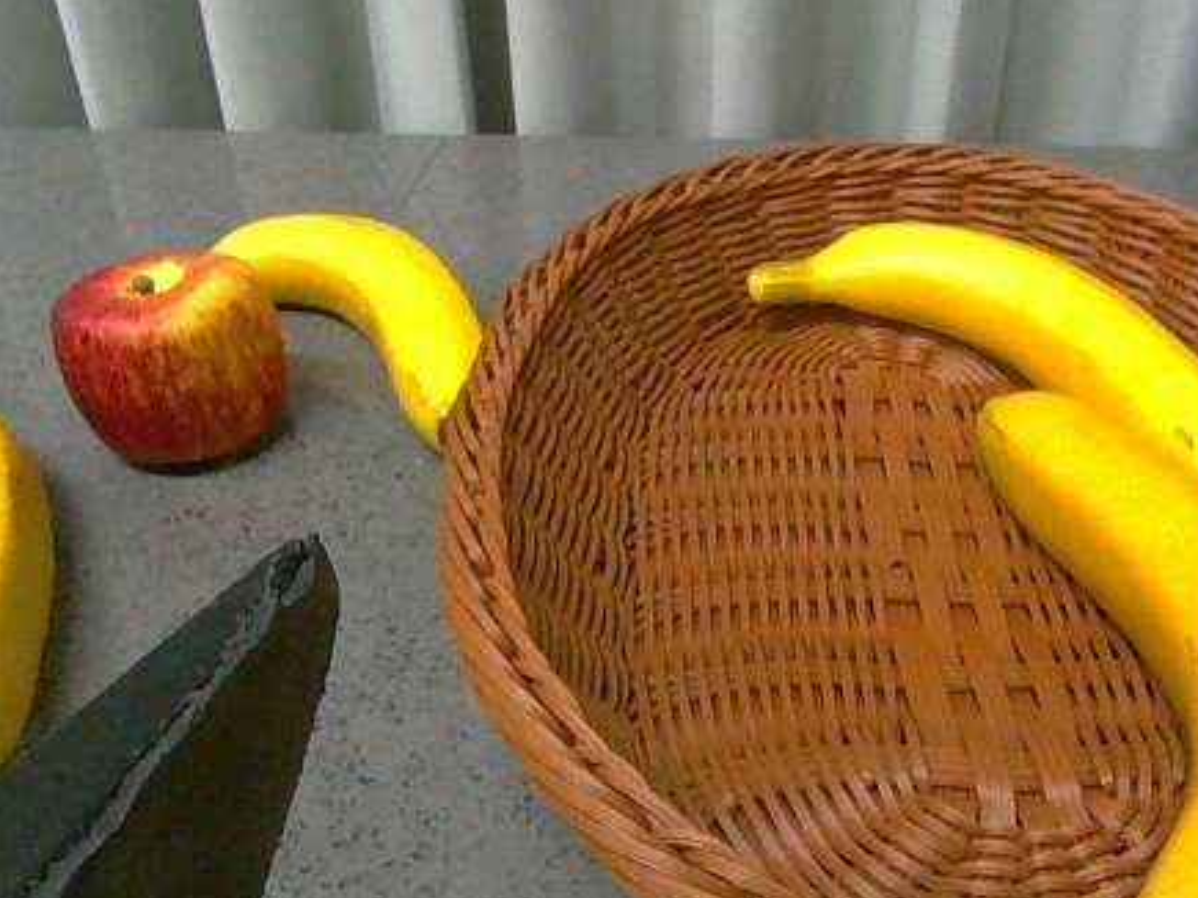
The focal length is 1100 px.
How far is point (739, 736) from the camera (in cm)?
26.4
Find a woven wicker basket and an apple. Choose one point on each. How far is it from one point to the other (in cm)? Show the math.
Woven wicker basket: at (835, 720), depth ≈ 26.8 cm
Apple: at (169, 340), depth ≈ 34.6 cm
Offset across the image ≈ 21.8 cm
Depth offset = 34.6 − 26.8 = 7.8 cm
Distance = √(offset across the image² + depth offset²) = √(21.8² + 7.8²) = 23.2 cm
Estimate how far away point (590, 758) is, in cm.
19.0
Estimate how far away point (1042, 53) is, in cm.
64.3
